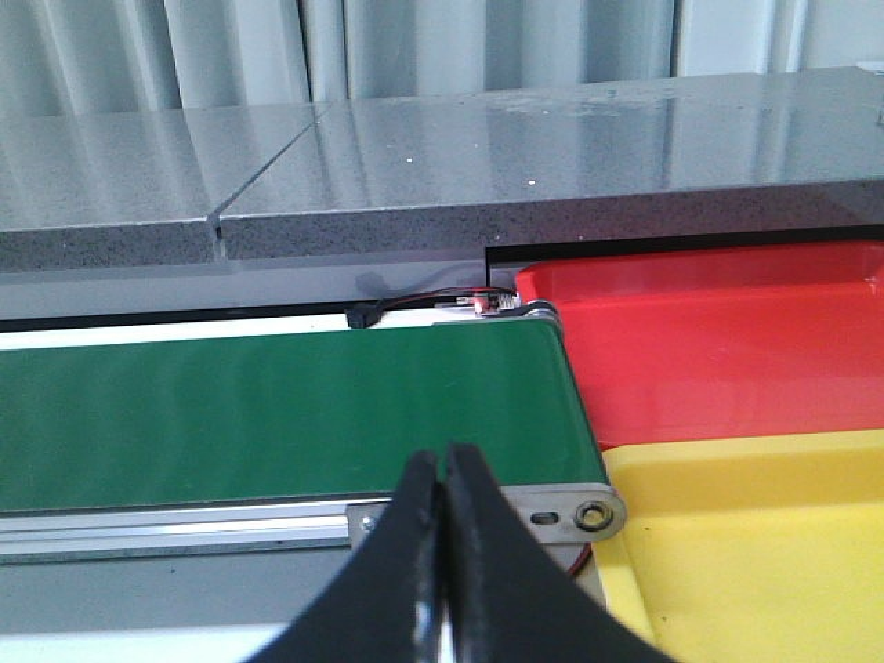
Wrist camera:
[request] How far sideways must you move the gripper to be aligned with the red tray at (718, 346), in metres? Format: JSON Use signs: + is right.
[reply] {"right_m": 0.203}
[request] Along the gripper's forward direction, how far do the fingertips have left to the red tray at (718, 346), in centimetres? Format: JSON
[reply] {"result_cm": 35.3}
